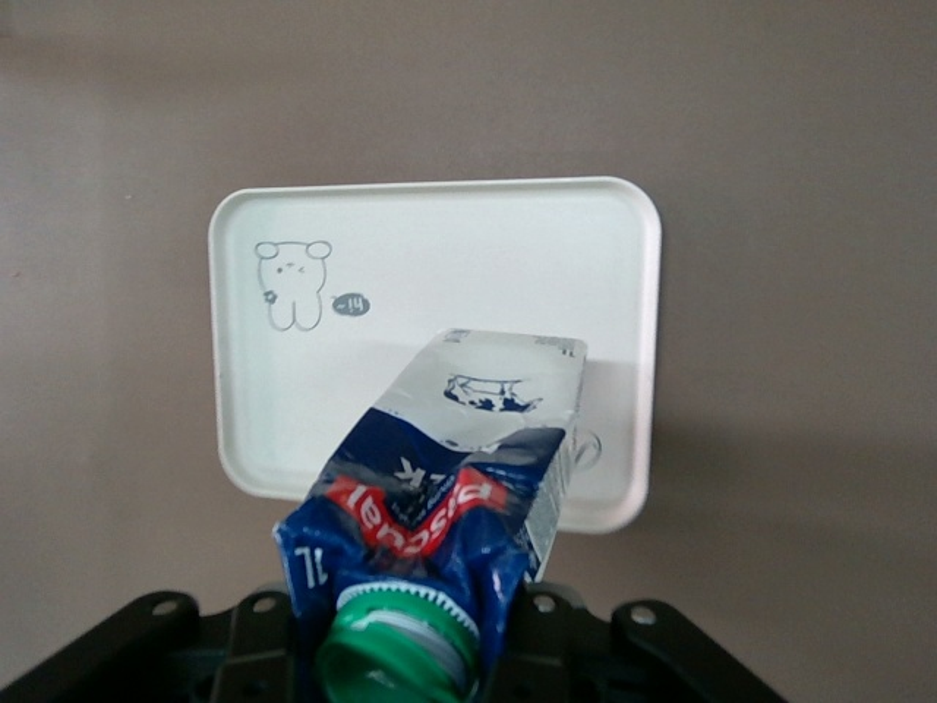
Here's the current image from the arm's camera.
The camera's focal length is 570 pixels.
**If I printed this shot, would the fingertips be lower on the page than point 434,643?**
No.

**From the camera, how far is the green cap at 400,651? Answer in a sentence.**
It's 10.4 cm away.

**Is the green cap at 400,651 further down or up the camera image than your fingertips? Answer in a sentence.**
In the camera image, the green cap at 400,651 appears further down.

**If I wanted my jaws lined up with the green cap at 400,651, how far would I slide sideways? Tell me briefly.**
0.3 cm to the left, approximately.

